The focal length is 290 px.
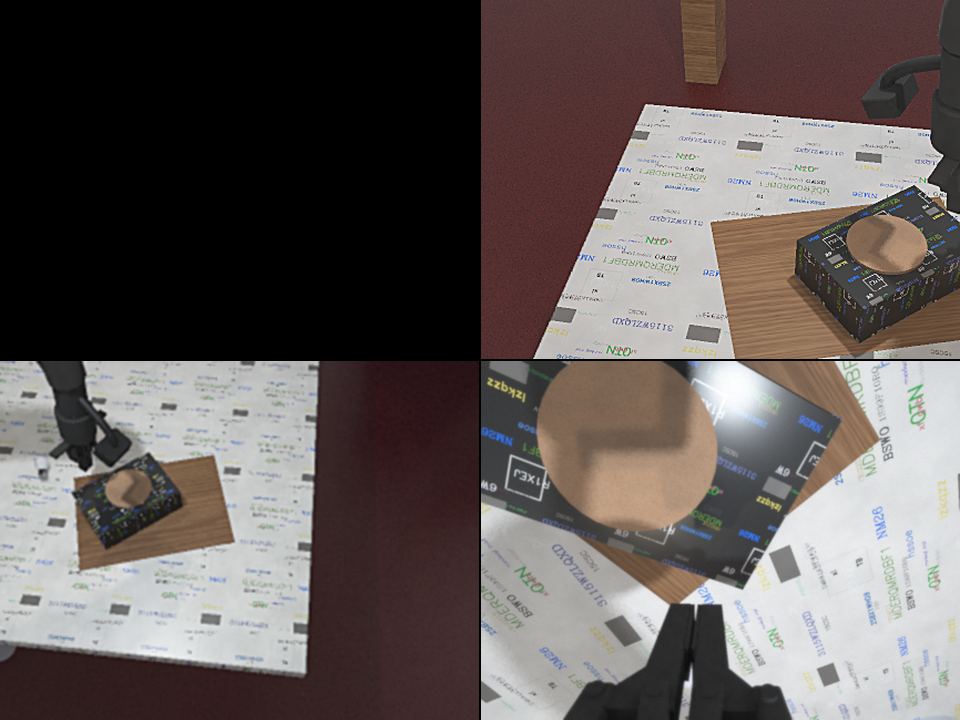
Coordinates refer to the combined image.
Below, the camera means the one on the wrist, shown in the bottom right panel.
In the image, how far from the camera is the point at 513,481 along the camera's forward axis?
0.482 feet

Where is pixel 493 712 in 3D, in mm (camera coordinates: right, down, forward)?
(-236, 179, 301)

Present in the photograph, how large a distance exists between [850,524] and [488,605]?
0.310 metres

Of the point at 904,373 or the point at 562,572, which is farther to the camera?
the point at 562,572

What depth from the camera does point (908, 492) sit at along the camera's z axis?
0.758ft

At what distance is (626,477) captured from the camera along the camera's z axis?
147mm

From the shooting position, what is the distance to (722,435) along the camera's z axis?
0.479 ft

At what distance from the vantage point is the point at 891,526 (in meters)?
0.244

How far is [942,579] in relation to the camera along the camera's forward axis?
27.5 cm

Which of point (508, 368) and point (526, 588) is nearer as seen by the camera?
point (508, 368)

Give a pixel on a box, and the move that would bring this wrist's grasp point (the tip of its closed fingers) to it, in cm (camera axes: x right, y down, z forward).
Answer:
[738,494], offset (2.0, -5.7, 4.4)

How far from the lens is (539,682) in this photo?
28.8 centimetres

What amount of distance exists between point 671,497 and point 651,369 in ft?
0.193

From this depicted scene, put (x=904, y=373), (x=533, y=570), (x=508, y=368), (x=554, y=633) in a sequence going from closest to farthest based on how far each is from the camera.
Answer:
(x=508, y=368) → (x=904, y=373) → (x=533, y=570) → (x=554, y=633)

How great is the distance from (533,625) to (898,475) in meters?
0.331

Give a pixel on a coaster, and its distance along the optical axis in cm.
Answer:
(626, 442), 14.0 cm

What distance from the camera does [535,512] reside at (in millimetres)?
155

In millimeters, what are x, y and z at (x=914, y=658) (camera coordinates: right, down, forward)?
(217, 133, 323)

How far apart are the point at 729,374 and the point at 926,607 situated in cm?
29.4
